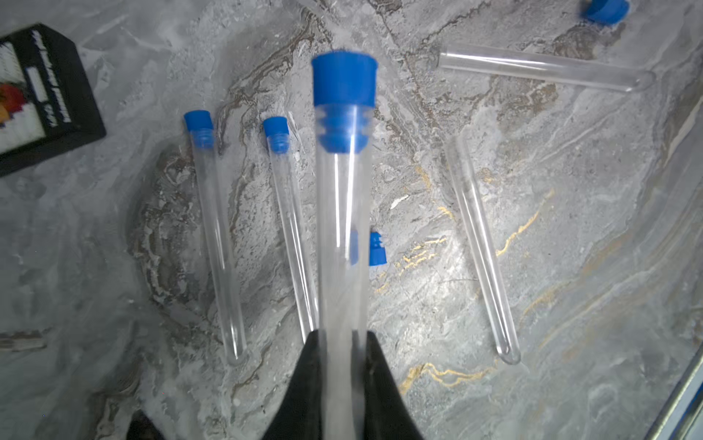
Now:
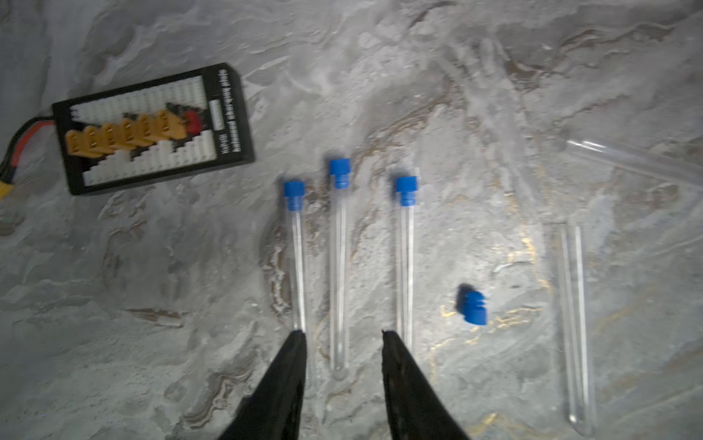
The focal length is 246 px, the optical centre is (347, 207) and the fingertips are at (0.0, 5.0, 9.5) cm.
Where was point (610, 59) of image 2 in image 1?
out of view
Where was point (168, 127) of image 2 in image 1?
out of view
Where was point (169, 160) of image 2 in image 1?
out of view
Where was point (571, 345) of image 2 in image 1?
[482, 270]
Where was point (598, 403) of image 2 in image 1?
[522, 326]
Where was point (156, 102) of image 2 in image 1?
out of view
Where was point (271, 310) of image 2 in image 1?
[151, 303]
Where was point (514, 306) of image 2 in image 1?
[418, 241]
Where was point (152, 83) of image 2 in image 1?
out of view
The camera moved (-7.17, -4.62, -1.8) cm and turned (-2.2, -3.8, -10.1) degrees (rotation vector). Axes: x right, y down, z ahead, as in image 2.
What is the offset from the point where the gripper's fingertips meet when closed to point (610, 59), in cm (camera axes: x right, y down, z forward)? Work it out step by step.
Match in image 1: out of view, so can't triangulate
Estimated depth ≈ 18.2 cm
Right of the camera ≈ 19.6 cm
Down from the camera ≈ -10.3 cm
Offset = (right, down, depth) - fingertips = (19.6, -10.3, 18.2) - (0.0, 5.0, 9.5) = (19.6, -15.3, 8.7) cm
Between the fingers? no
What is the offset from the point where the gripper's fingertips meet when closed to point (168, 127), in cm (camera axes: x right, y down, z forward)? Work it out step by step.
Match in image 1: out of view, so can't triangulate
Estimated depth ≈ 17.5 cm
Right of the camera ≈ -12.7 cm
Down from the camera ≈ -5.3 cm
Offset = (right, down, depth) - fingertips = (-12.7, -5.3, 17.5) - (0.0, 5.0, 9.5) = (-12.7, -10.3, 8.0) cm
Between the fingers? no
